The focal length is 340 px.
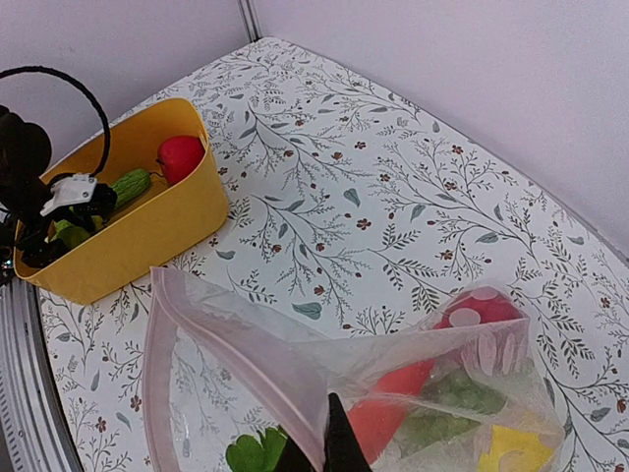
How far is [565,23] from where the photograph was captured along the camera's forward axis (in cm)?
24.8

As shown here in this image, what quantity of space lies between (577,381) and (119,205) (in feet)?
2.193

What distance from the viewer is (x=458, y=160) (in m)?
0.444

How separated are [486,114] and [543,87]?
112 millimetres

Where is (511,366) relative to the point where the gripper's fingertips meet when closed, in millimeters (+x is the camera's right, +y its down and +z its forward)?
(196, 81, 187)

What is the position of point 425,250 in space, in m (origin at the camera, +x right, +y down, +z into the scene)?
(0.127, 0.019, 0.376)

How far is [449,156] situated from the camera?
45.1 centimetres

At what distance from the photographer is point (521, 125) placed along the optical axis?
393 mm

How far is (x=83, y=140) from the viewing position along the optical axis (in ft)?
2.219

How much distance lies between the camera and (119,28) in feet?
1.882

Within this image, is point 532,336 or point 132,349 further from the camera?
point 132,349

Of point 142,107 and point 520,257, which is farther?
point 142,107

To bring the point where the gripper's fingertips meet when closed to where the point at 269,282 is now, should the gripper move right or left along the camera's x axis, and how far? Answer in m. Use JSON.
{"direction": "left", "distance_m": 0.054}

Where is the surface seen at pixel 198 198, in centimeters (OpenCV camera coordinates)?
(-13.4, -4.0, 36.4)

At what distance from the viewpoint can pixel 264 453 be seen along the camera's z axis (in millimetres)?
276

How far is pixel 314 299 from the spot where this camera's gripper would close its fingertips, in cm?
27.0

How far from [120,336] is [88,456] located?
0.166m

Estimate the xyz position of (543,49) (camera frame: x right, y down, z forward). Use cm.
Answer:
(27.2, -22.0, 29.4)

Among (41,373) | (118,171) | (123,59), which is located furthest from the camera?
(123,59)

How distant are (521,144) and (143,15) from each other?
0.811 m

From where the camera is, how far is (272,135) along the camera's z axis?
52.7 cm

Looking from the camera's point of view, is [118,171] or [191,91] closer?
[118,171]

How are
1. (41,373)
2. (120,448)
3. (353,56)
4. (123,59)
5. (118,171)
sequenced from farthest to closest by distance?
1. (123,59)
2. (353,56)
3. (118,171)
4. (41,373)
5. (120,448)

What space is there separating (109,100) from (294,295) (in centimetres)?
69.1

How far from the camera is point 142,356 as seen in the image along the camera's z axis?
1.137 ft

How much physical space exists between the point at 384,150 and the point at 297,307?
0.853 ft

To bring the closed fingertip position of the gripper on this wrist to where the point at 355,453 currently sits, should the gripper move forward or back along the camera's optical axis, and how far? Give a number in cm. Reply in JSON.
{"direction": "back", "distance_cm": 3.2}
